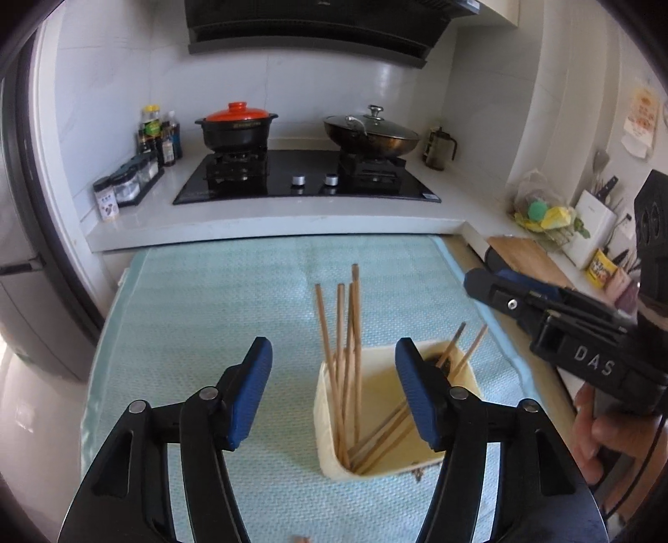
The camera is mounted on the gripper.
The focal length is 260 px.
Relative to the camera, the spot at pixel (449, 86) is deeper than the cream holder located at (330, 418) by 63.0 cm.
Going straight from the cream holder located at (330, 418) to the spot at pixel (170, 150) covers 99.1 cm.
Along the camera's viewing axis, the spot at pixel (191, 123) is 77.9 cm out.
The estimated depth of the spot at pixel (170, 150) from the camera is 73.2 cm.
